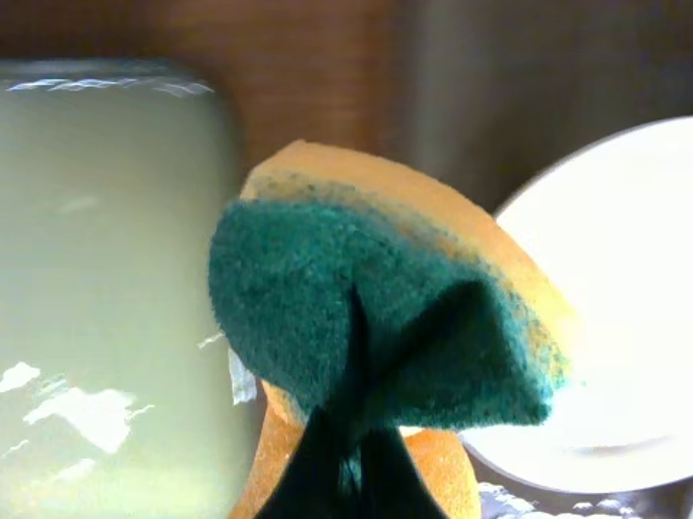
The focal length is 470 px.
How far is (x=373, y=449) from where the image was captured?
0.076 m

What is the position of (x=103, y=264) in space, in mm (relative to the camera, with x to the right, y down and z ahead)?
(-103, 2, 201)

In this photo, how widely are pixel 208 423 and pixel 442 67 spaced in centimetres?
19.5

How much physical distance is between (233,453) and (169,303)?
0.088 metres

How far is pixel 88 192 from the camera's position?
0.188 meters

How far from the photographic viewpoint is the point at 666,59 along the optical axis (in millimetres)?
177

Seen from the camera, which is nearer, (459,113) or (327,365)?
(327,365)

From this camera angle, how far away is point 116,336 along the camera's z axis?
214 mm

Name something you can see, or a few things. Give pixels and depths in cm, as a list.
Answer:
- green-rimmed tray (54,274): 20.2 cm

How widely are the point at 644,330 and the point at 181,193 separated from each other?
21.7cm

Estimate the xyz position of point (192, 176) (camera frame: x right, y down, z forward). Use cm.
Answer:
(-6.1, -3.3, 18.7)

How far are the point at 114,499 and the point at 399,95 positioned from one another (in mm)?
251

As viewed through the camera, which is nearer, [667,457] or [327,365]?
[327,365]

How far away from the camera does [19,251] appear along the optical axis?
0.198 meters

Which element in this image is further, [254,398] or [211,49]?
[254,398]

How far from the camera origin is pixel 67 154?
183 mm

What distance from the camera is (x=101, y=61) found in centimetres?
17.4

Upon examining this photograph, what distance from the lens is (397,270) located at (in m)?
0.093
